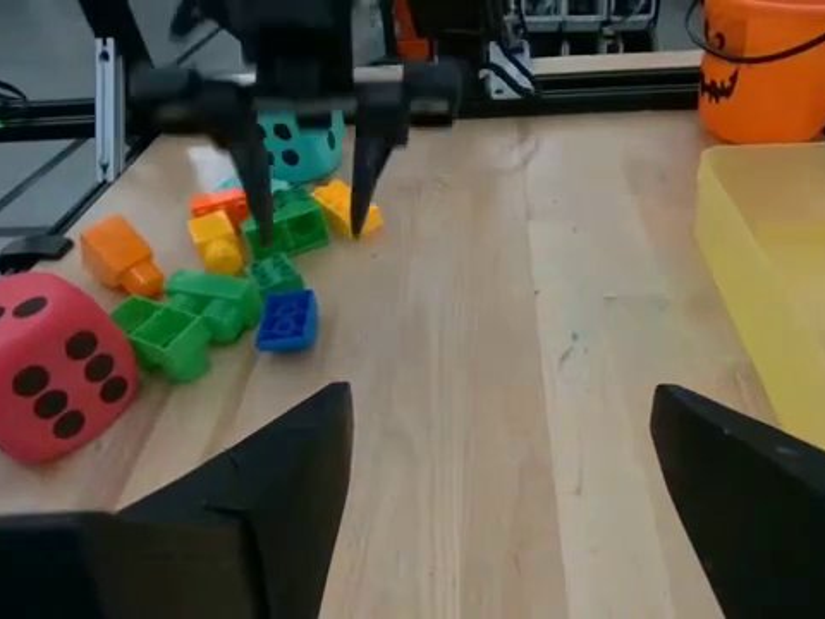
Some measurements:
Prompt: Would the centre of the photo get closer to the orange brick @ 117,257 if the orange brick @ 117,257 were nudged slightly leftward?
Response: No.

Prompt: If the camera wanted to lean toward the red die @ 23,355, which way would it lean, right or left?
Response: Left.

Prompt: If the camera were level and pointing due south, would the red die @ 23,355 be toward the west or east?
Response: East.

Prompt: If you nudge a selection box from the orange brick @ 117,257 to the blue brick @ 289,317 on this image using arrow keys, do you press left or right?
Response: Right.

